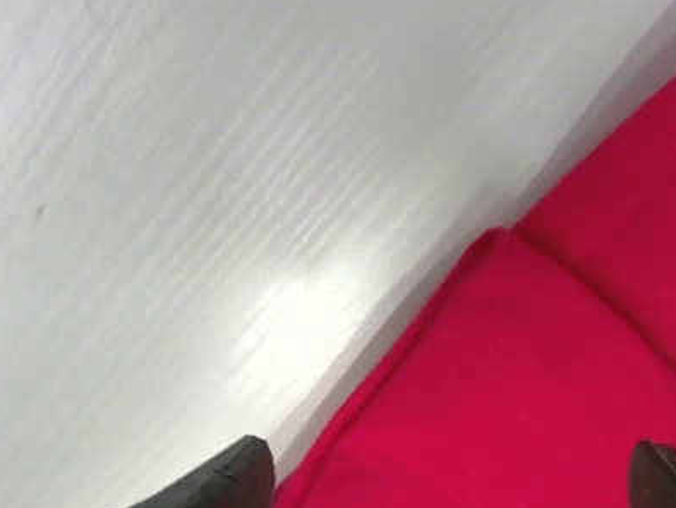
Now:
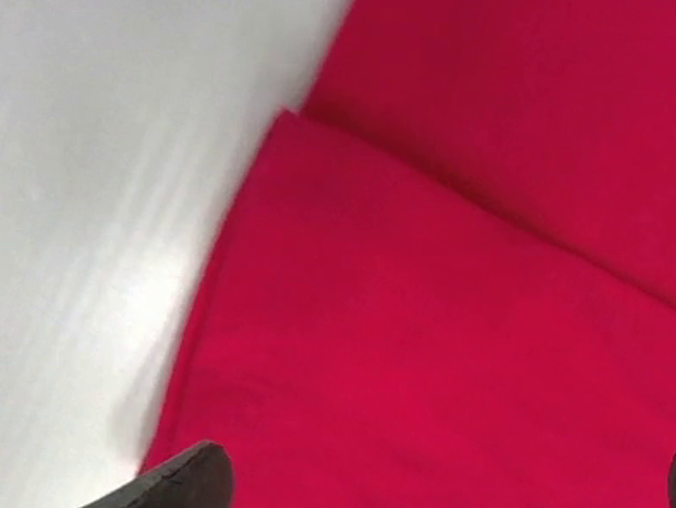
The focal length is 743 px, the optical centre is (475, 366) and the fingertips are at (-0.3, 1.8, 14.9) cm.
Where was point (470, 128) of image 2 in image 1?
[667, 279]
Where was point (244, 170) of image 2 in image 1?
[442, 278]
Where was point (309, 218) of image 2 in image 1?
[488, 331]
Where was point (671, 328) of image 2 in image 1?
out of view
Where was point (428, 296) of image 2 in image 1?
[575, 424]
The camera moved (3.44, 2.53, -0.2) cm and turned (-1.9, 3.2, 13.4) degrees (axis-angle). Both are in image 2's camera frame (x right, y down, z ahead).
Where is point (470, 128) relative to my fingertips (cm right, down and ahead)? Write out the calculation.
In image 1: (667, 279)
Lens distortion: small
Corrected for the turn = (667, 279) rotated by (1.9, -3.2, -13.4) degrees = (597, 218)
Parallax in x = 597 - 470 = 127 px
Pixels from centre = 597 - 475 = 122 px
Depth = (focal length * move right - pixels from centre * move ahead) / parallax = (743 * 3.44 - 122 * (-0.2)) / 127 = (2555.92 - (-24.4)) / 127 = 2580.32 / 127 = 20.3 cm
Right of the camera = (x - centre x) * depth / focal length = (470 - 475) * 20.3 / 743 = -0.1 cm
Down from the camera = (y - centre y) * depth / focal length = (128 - 366) * 20.3 / 743 = -6.5 cm
From the fingertips = (right, down, depth) - fingertips = (-0.1, -6.5, 20.3) - (-0.3, 1.8, 14.9) = (0.2, -8.3, 5.4) cm
If I closed now, would that point be between the fingertips? no
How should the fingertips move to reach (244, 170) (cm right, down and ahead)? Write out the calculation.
In image 1: (442, 278)
Lens distortion: small
Corrected for the turn = (442, 278) rotated by (1.9, -3.2, -13.4) degrees = (378, 268)
Parallax in x = 378 - 244 = 134 px
Pixels from centre = 378 - 475 = -97 px
Depth = (focal length * move right - pixels from centre * move ahead) / parallax = (743 * 3.44 - (-97) * (-0.2)) / 134 = (2555.92 - 19.4) / 134 = 2536.52 / 134 = 18.9 cm
Right of the camera = (x - centre x) * depth / focal length = (244 - 475) * 18.9 / 743 = -5.9 cm
Down from the camera = (y - centre y) * depth / focal length = (170 - 366) * 18.9 / 743 = -5.0 cm
From the fingertips = (right, down, depth) - fingertips = (-5.9, -5.0, 18.9) - (-0.3, 1.8, 14.9) = (-5.6, -6.8, 4.0) cm
If I closed now, would that point be between the fingertips? no
